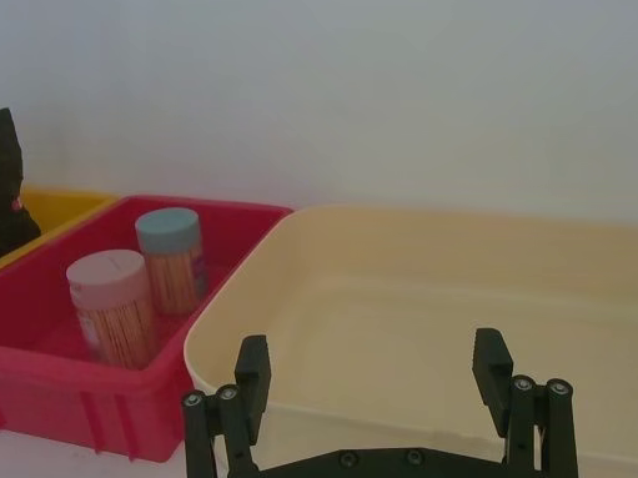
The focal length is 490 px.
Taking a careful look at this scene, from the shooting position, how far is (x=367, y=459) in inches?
4.37

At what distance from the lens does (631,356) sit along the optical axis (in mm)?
364

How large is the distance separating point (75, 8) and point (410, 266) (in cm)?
38.5

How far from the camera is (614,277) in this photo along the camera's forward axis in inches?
15.95

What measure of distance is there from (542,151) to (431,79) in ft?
0.358

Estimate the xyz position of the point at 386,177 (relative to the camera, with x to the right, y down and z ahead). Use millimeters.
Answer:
(61, -55, 441)

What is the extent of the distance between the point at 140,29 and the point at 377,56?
216mm

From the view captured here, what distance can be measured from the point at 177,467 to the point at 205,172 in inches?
11.06

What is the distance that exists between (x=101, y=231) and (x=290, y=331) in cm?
19.9

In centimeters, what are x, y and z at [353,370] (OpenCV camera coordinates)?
(2.6, 9.7, 36.5)

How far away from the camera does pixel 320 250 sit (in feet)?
1.496

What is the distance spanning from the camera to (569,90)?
369mm

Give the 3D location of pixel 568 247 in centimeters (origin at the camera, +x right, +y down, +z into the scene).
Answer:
(21.2, 0.8, 40.6)

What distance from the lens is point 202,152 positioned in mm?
482

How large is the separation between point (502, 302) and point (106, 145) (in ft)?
1.358

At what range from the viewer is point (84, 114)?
500mm

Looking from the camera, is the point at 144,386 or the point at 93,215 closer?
the point at 144,386

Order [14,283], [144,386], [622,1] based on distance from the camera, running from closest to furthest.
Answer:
[144,386] → [622,1] → [14,283]

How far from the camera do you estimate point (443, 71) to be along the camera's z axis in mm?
390

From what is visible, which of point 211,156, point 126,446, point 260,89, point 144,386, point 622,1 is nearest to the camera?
point 144,386

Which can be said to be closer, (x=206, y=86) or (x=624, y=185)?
(x=624, y=185)

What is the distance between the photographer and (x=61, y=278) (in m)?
0.418

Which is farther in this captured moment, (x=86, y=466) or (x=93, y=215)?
(x=93, y=215)
